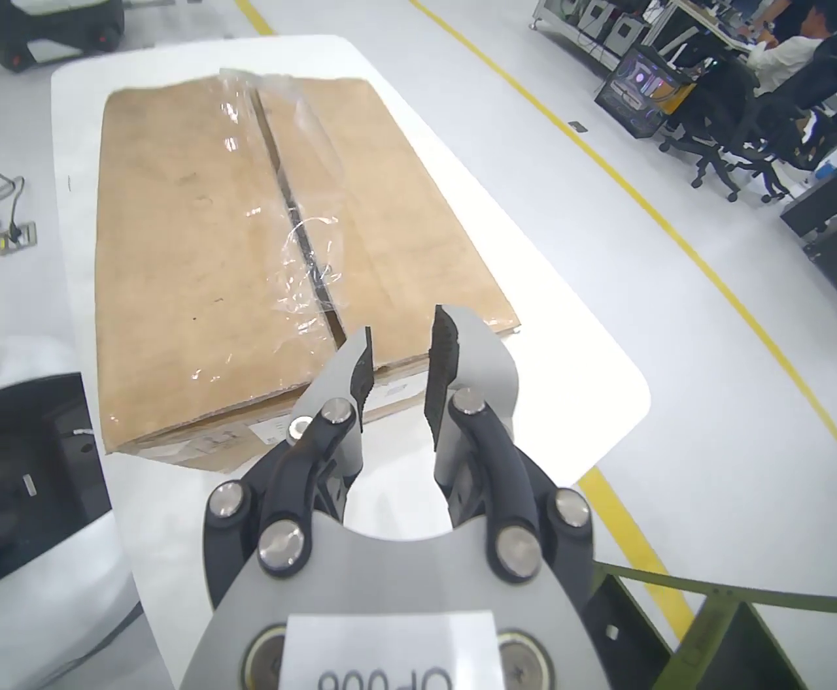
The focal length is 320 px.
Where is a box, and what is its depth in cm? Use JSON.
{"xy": [216, 322], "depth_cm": 18.0}
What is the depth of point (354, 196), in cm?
24.4
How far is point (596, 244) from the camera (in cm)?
148.8
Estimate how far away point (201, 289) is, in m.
0.187
